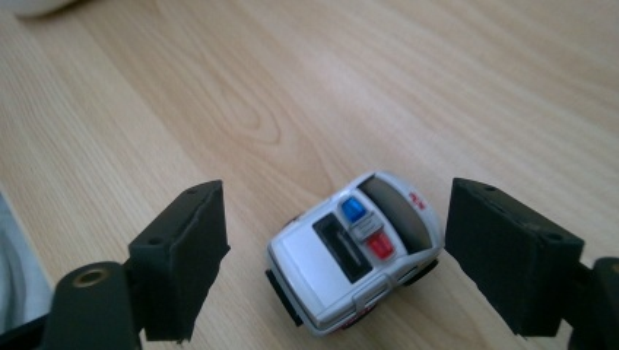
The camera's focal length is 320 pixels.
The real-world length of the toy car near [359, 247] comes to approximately 6.4 centimeters.
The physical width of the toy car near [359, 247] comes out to 3.8 centimeters.
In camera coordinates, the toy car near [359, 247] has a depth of 10.7 centimeters.
